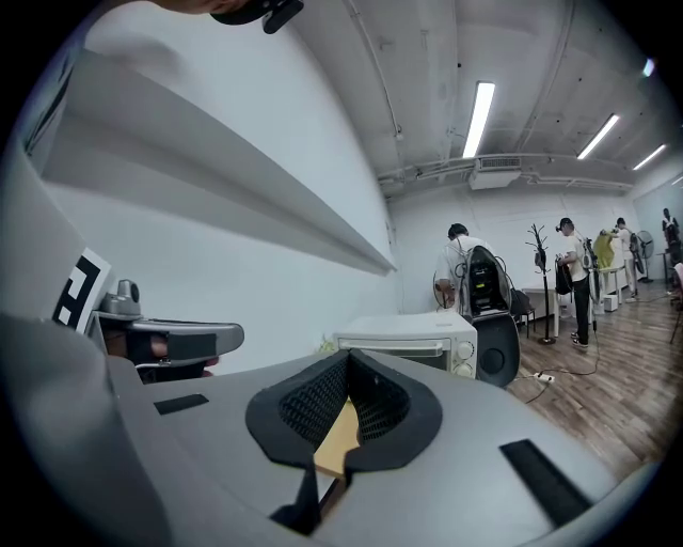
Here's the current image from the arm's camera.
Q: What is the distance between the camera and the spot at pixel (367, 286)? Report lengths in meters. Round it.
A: Estimated at 1.58 m.
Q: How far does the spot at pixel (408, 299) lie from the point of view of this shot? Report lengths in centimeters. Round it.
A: The spot at pixel (408, 299) sits about 322 cm away.
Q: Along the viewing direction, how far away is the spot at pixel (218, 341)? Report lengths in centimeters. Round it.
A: I'd estimate 10 cm.
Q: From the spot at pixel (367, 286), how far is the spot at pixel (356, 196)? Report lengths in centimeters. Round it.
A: Around 86 cm.
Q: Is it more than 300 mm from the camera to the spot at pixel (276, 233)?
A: Yes.
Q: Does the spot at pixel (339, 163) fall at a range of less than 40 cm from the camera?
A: No.
